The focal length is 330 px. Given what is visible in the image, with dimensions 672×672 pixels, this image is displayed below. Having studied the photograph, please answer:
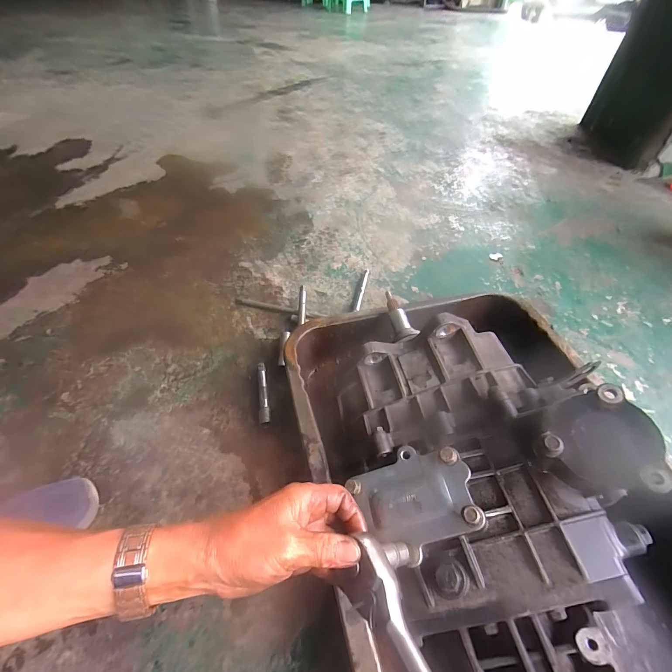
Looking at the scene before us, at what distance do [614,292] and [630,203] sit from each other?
45.0 cm

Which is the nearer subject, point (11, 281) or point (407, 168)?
point (11, 281)

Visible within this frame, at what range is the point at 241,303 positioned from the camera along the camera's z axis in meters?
0.734

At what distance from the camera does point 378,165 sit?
1165mm

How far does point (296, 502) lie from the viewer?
0.262 m

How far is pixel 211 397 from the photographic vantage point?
58.5 cm

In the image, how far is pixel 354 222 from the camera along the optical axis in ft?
3.101

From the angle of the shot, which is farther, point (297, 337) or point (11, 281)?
point (11, 281)

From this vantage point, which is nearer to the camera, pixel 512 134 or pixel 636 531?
pixel 636 531

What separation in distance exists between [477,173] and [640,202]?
0.469 metres

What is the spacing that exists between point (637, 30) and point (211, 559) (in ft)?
6.108

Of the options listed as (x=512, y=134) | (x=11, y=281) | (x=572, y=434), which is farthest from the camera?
(x=512, y=134)

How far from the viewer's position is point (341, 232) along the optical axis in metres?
0.916

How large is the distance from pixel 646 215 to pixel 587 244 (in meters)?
0.245

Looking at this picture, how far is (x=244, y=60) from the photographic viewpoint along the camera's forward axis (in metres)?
2.049

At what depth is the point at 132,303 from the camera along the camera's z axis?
0.759 metres

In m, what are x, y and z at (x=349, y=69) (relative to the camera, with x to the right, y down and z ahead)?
(0.082, -1.636, 2.056)

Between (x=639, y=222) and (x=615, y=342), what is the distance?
516mm

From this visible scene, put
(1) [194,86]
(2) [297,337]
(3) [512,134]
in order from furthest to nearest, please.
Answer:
(1) [194,86] > (3) [512,134] > (2) [297,337]

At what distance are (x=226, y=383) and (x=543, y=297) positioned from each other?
702 mm

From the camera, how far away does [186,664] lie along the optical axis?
372 mm

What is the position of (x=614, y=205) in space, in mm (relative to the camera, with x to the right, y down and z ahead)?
(820, -385, 986)

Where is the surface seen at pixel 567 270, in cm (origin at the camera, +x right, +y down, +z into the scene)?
(55.8, -15.9, 80.8)
